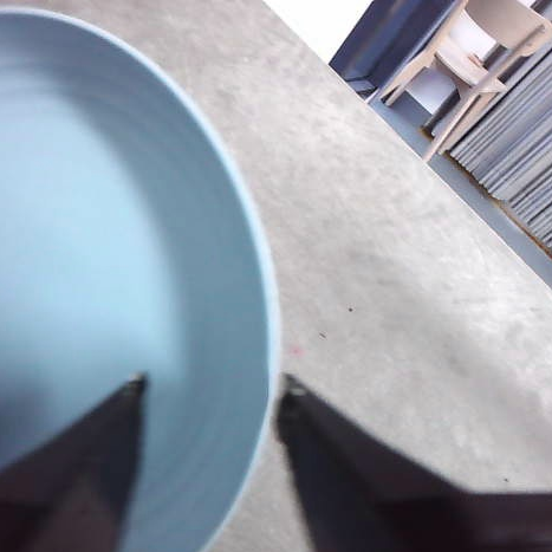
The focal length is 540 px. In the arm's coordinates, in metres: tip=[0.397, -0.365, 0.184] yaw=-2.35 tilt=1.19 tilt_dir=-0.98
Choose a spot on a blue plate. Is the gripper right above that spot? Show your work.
Blue plate: at (40, 261)
Going straight down, the gripper lands: below the picture
Error right in the picture: about -0.048 m
Error up in the picture: about 0.071 m
Picture right, in the arm's axes = (cos(yaw), sin(yaw)) = (cos(-2.35), sin(-2.35)) = (-0.703, -0.711)
Picture up, in the arm's axes = (-sin(yaw), cos(yaw)) = (0.711, -0.703)
Move = error right * picture right + error up * picture up = -0.048 * (-0.703, -0.711) + 0.071 * (0.711, -0.703) = (0.084, -0.016) m
New position = tip + move = (0.397, -0.365) + (0.084, -0.016) = (0.481, -0.381) m
Length of the move = sqrt(0.084^2 + (-0.016)^2) = 0.086 m
Lined up (within 0.02 m)? 0.086 >= 0.02, so no
